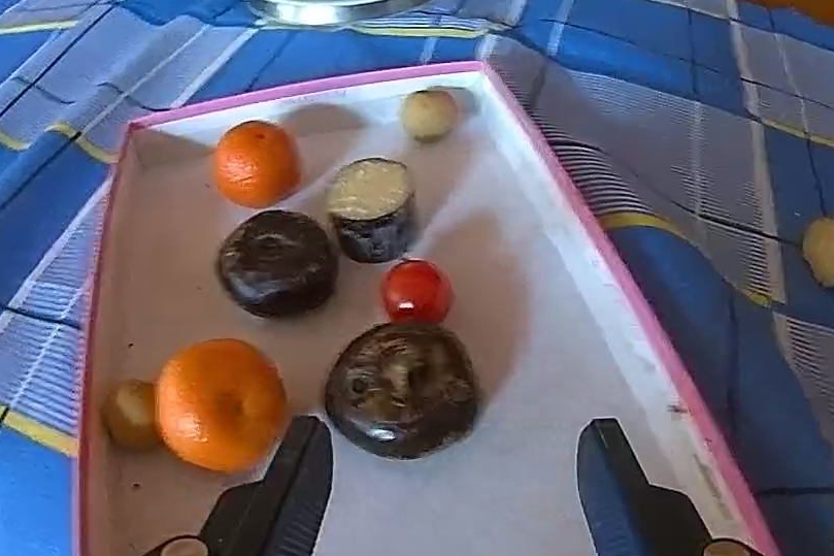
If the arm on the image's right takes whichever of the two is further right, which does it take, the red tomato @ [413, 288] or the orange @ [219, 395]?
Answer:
the red tomato
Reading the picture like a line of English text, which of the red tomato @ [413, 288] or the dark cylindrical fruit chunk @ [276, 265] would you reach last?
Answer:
the red tomato
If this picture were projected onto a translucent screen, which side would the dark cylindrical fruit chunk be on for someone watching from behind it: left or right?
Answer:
right
